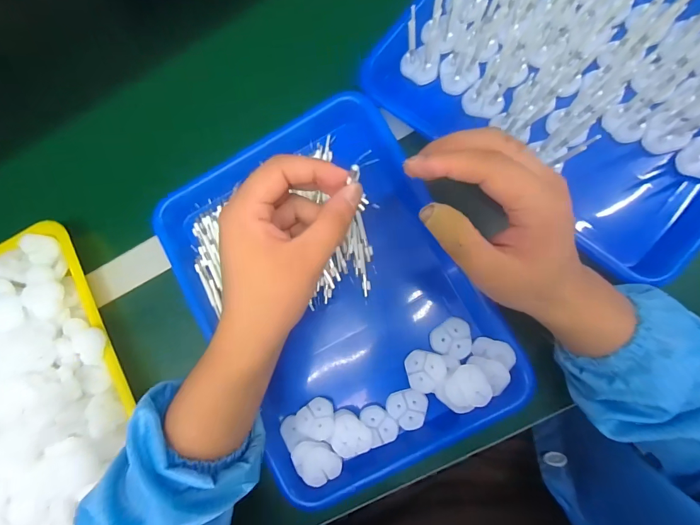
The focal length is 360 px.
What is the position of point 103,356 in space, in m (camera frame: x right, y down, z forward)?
(-0.242, 0.093, 0.339)

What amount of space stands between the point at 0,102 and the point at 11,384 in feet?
2.086

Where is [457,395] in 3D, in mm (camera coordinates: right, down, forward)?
(92, 116, 319)

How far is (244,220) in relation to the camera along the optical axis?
22.3 centimetres

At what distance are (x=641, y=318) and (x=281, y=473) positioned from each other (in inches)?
12.24

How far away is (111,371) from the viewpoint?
34.0 cm

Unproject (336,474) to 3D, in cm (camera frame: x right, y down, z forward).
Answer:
(-1.3, 19.5, 32.6)

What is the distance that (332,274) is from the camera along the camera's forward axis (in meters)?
0.356

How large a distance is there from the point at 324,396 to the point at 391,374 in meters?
0.067

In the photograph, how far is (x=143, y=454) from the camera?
0.223 m

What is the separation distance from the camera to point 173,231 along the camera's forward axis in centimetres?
35.9

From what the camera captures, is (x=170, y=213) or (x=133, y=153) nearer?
(x=170, y=213)

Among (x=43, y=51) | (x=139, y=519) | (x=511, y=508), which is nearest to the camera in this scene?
(x=139, y=519)

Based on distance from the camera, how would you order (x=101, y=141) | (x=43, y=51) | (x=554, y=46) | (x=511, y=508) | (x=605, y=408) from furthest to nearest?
(x=101, y=141) → (x=43, y=51) → (x=554, y=46) → (x=511, y=508) → (x=605, y=408)

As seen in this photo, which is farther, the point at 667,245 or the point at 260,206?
the point at 667,245

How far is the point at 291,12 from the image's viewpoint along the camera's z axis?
2.413 ft

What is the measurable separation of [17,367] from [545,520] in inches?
19.09

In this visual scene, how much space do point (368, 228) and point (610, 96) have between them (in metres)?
0.246

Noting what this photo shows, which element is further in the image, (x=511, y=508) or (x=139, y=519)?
(x=511, y=508)

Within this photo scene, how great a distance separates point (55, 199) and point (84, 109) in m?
0.206

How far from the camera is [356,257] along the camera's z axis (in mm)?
358

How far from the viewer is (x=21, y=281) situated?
1.150ft

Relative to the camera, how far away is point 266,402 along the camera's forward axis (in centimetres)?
34.0
